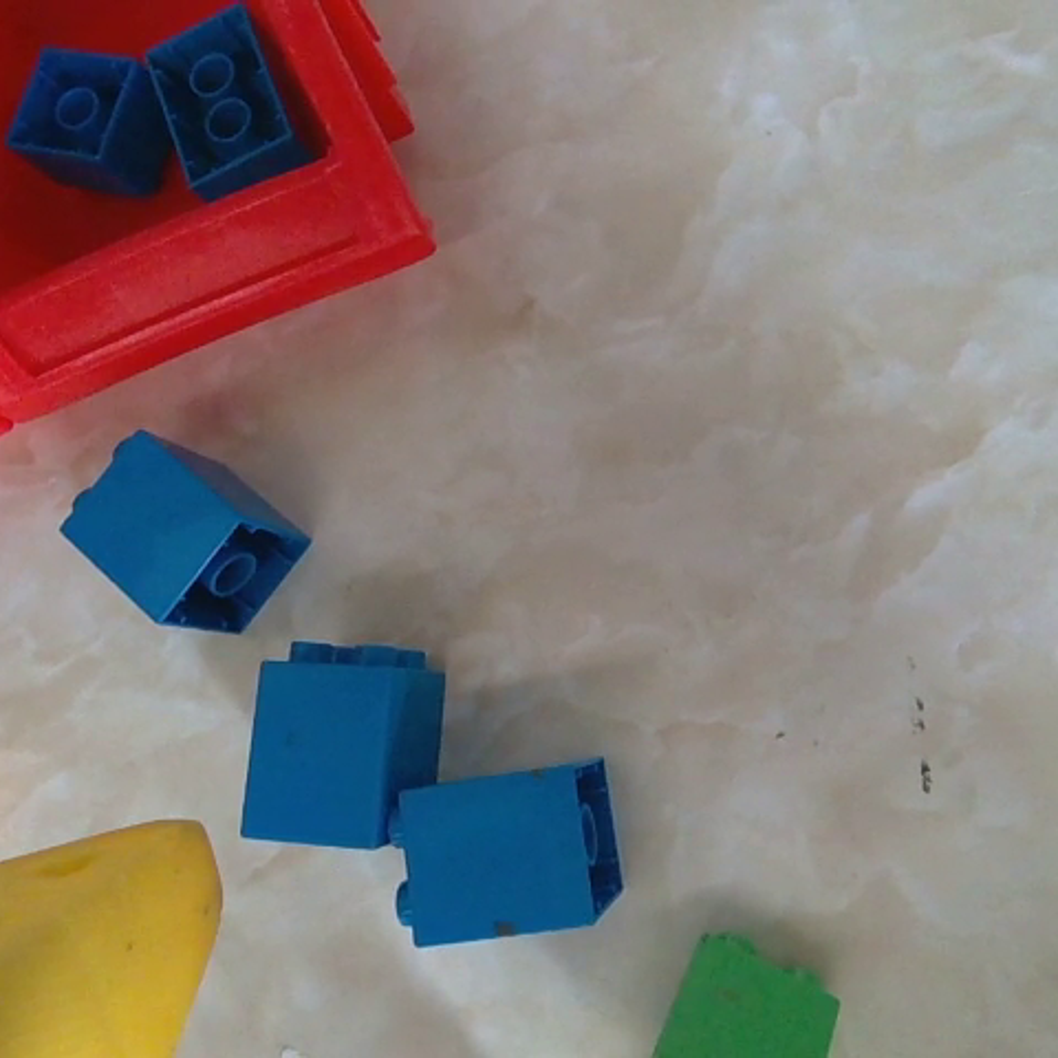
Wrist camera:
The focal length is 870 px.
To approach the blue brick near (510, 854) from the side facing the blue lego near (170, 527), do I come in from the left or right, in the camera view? left
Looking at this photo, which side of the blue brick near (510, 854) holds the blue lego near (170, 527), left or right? left
